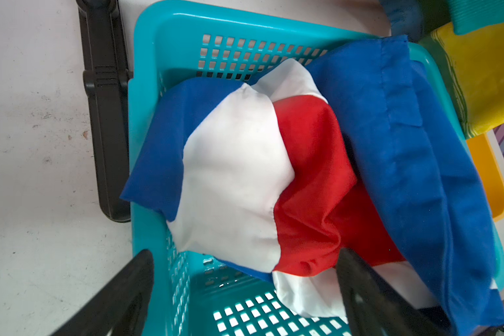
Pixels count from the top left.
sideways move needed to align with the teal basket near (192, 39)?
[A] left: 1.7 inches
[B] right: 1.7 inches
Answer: A
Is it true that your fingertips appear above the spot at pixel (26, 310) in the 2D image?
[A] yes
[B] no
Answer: A
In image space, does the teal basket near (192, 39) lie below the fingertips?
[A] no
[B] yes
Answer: A
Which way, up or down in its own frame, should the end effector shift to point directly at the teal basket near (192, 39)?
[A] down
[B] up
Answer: B
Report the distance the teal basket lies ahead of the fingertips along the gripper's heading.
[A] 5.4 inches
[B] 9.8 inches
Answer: A
